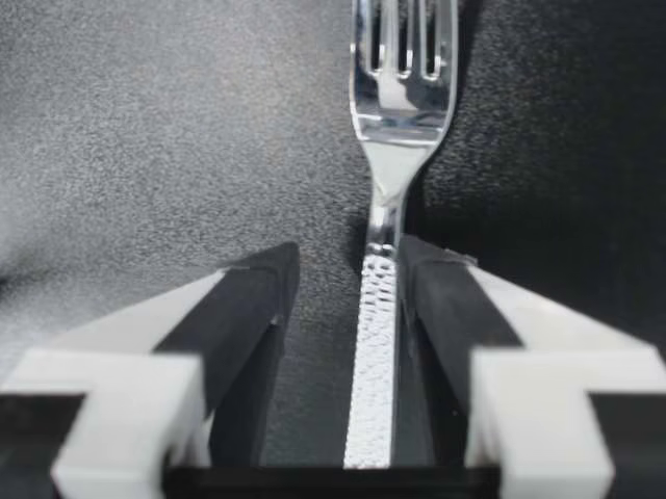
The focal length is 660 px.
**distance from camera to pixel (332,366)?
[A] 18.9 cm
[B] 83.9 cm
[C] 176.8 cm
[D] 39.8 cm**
A

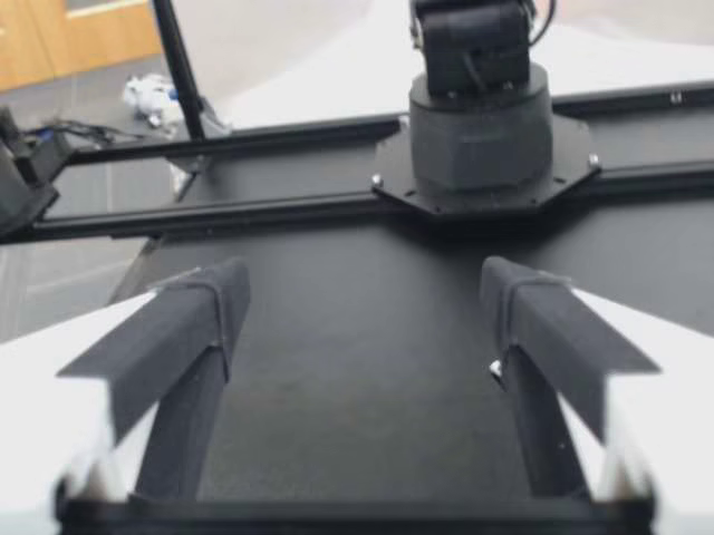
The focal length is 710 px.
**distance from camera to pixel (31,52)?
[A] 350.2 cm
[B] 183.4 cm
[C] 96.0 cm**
A

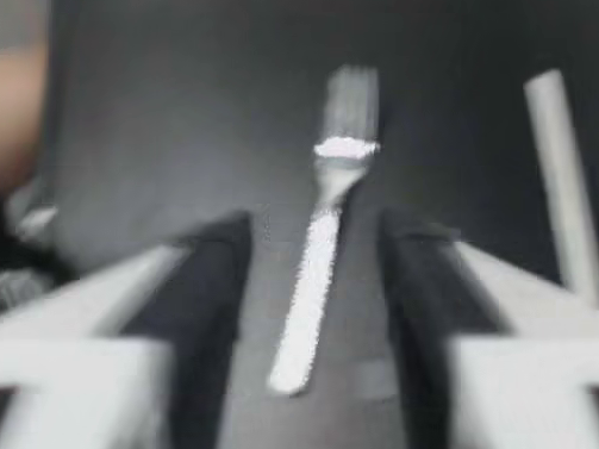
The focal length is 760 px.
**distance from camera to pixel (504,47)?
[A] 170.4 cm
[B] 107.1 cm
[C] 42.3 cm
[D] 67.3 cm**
C

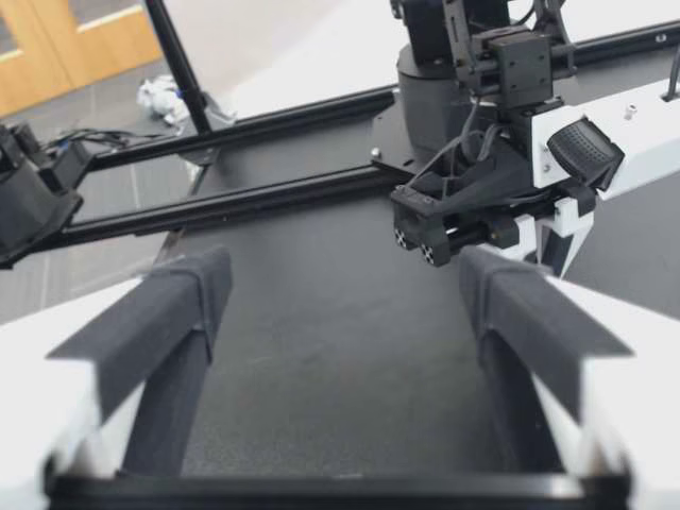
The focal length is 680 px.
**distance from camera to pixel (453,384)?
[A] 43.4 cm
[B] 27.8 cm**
A

